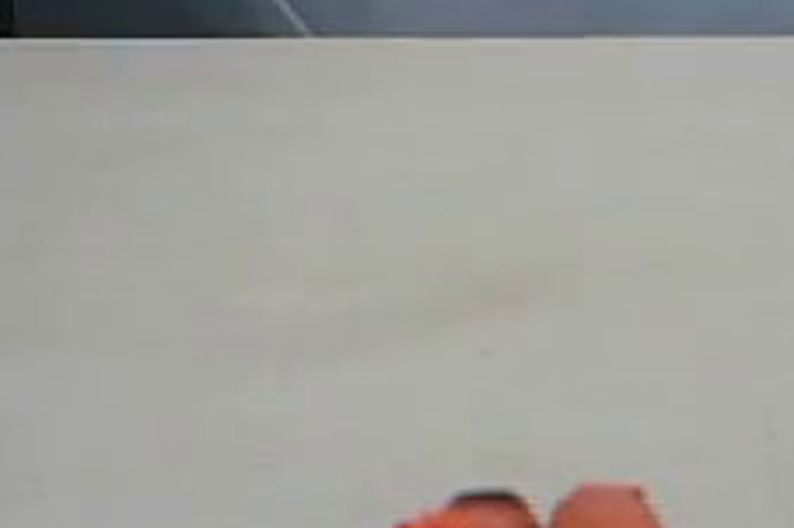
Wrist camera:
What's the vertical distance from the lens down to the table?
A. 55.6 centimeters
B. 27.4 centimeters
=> B
